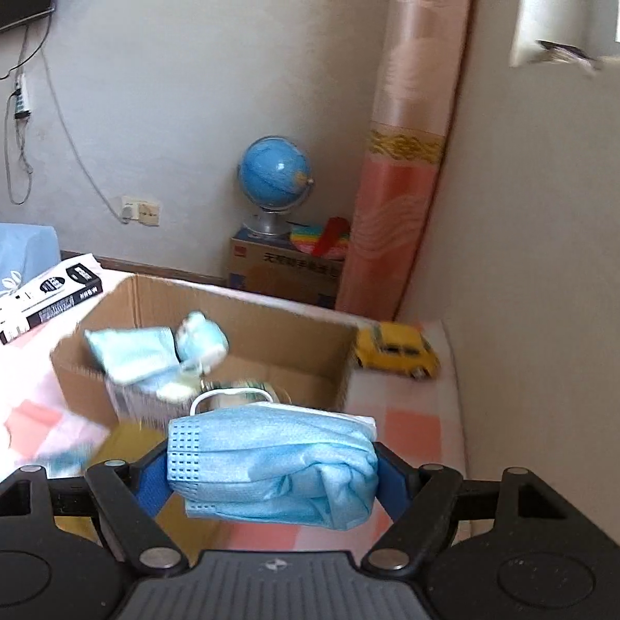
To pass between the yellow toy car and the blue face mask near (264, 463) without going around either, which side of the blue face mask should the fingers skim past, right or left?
right
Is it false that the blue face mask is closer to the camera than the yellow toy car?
no
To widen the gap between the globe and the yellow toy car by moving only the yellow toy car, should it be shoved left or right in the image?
right
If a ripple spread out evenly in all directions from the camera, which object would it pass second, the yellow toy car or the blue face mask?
the yellow toy car
